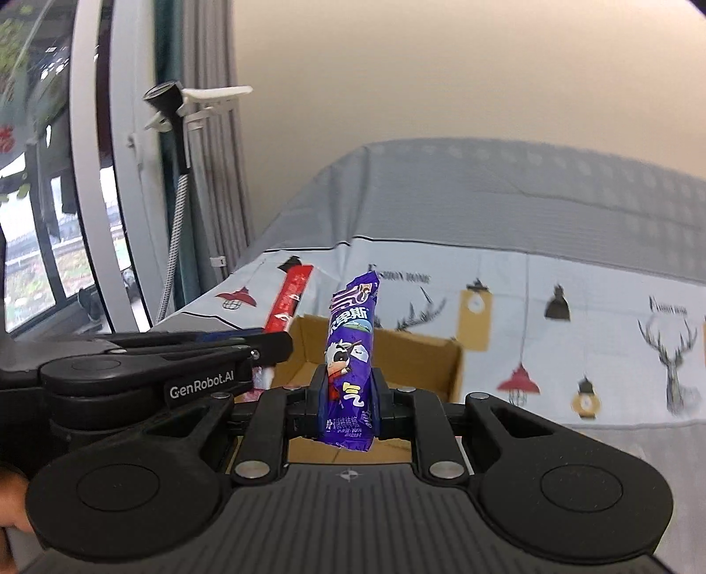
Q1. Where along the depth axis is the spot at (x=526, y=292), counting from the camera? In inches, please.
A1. 21.9 inches

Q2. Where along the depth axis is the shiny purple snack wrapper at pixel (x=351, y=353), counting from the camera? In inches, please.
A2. 5.4 inches

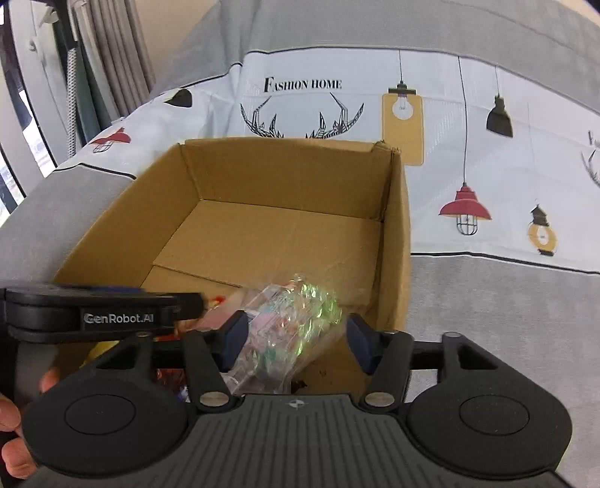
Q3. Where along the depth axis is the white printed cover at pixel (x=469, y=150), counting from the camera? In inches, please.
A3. 13.1 inches

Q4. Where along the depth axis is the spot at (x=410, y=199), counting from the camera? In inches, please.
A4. 13.9 inches

